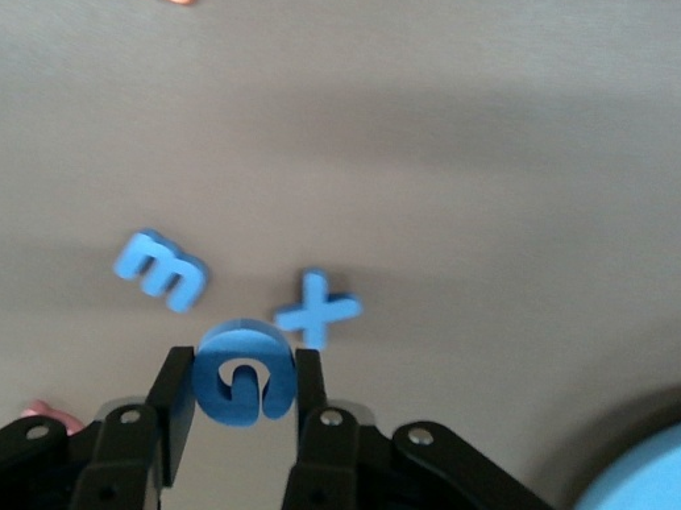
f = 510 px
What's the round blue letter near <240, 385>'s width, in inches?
1 inch
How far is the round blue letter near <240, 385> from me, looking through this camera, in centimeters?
15 centimeters
